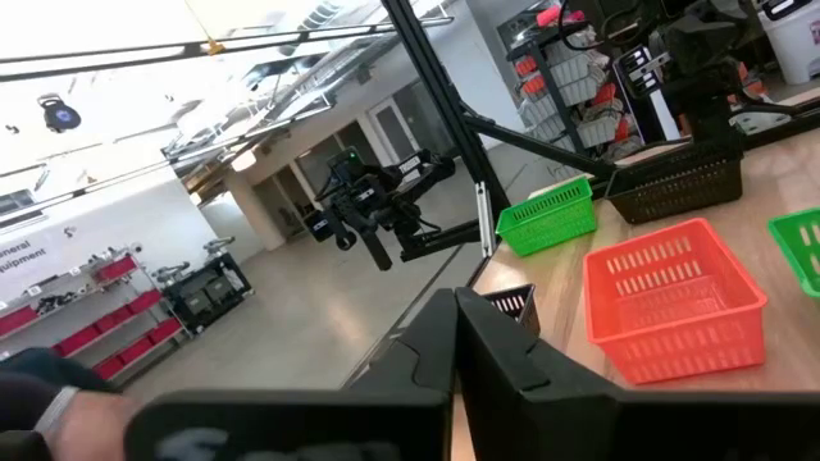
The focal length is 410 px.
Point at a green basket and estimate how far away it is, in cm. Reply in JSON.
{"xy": [554, 218], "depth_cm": 60.3}
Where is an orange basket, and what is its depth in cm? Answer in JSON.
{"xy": [675, 299], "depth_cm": 37.5}
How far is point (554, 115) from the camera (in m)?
2.49
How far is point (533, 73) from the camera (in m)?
2.43
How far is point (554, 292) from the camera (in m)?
0.50
